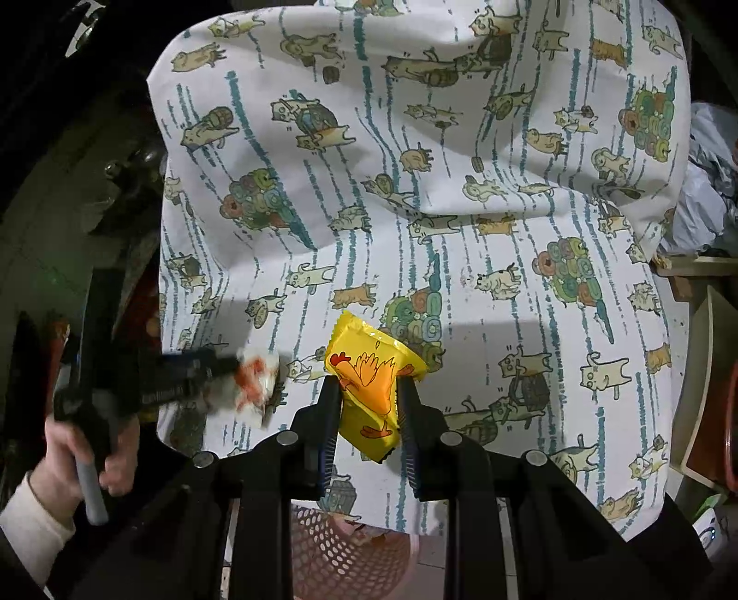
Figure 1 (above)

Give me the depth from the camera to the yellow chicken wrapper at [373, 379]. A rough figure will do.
The yellow chicken wrapper at [373, 379] sits about 12 cm away.

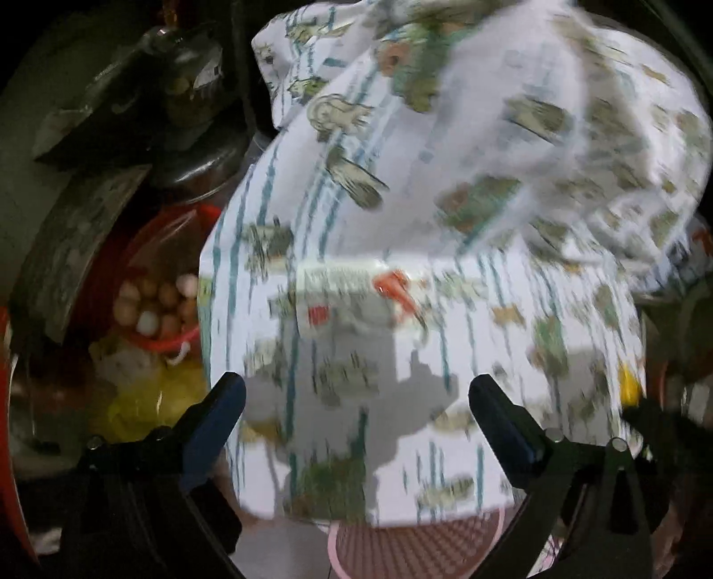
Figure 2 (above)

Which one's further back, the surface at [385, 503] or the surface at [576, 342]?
The surface at [576, 342] is further away.

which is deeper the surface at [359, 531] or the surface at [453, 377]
Farther: the surface at [453, 377]

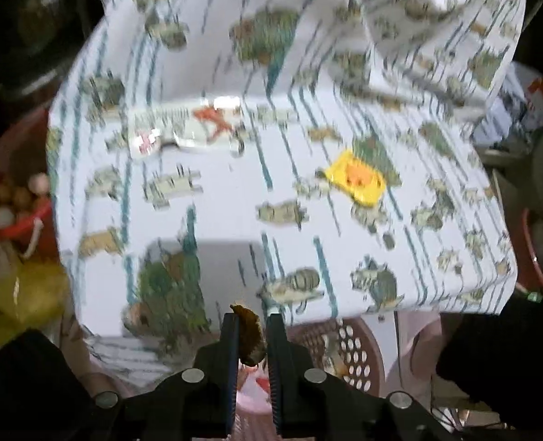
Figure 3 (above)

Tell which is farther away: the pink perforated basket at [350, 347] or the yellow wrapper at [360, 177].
Farther: the pink perforated basket

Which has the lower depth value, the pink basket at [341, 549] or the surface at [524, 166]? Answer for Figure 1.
Pretty sure it's the surface at [524, 166].

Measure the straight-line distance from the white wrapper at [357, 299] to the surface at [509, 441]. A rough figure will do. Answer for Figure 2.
Close to 17 cm.

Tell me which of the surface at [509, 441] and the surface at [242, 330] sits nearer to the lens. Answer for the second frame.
It looks like the surface at [509, 441] is nearer.

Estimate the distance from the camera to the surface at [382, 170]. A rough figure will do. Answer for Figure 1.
It's 21 cm away.

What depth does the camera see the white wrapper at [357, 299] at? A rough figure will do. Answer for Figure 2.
23 cm.

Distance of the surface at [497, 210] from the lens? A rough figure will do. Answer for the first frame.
Maybe 23 cm.

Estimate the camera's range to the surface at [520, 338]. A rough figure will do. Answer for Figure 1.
I'd estimate 20 cm.

